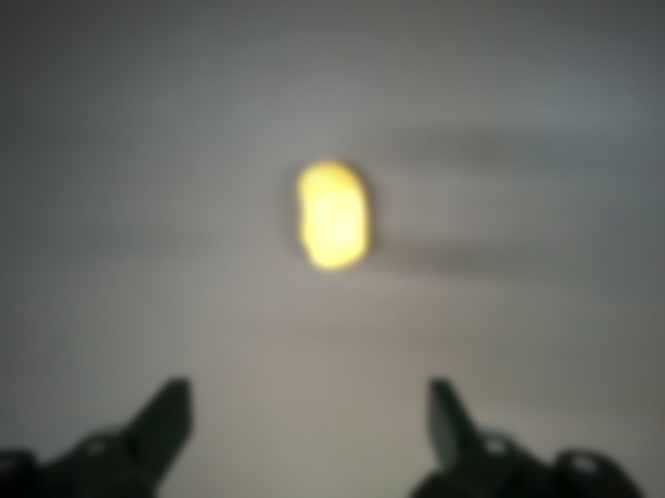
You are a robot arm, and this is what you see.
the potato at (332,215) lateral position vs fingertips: 0.8 cm right.
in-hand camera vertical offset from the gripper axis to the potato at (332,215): 7.8 cm up.
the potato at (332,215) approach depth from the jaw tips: 16.4 cm.
